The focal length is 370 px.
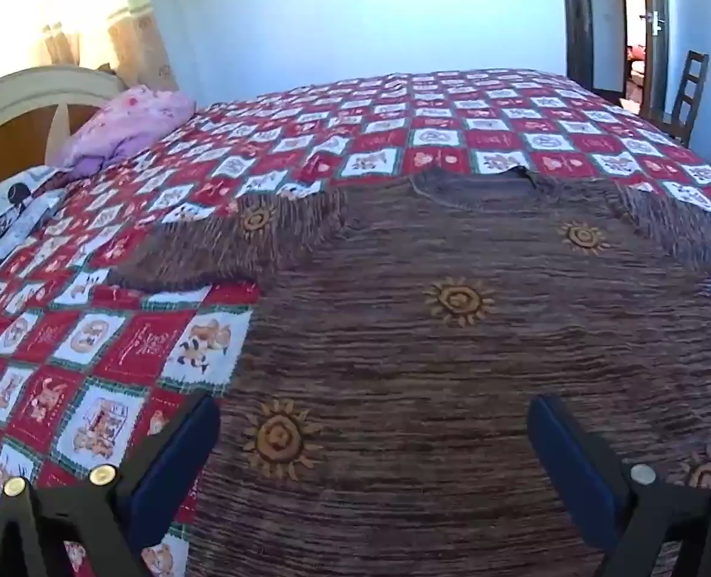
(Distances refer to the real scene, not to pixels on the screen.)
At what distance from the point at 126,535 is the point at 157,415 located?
0.673ft

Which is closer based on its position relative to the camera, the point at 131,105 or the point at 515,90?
the point at 515,90

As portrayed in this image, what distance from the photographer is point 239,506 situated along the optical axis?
6.81 inches

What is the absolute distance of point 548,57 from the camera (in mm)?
1699

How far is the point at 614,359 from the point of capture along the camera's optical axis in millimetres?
188

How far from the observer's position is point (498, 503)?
0.151m

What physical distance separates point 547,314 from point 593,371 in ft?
0.180

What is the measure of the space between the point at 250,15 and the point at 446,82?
1594mm

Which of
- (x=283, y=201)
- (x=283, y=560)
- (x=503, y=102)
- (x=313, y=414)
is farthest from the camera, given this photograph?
(x=503, y=102)

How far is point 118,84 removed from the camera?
1228 millimetres

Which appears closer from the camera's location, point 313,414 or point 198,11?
point 313,414

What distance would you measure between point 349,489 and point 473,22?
232.0 cm

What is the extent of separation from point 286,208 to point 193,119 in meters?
1.140

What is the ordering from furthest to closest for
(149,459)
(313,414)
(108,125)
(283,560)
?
(108,125) → (313,414) → (283,560) → (149,459)

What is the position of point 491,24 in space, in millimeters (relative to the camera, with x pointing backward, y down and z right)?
(-1635, -1555, 782)

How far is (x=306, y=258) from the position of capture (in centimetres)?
32.5

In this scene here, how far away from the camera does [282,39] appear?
1.809 meters

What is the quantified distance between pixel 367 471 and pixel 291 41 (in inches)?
90.80

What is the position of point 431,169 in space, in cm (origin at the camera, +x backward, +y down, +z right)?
(-42.3, -14.4, 9.2)

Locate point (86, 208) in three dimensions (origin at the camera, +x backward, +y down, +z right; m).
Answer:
(-0.652, -0.178, -0.611)

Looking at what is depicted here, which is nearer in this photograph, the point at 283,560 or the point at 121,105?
the point at 283,560

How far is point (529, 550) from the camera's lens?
129 mm

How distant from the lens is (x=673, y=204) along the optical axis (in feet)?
0.957
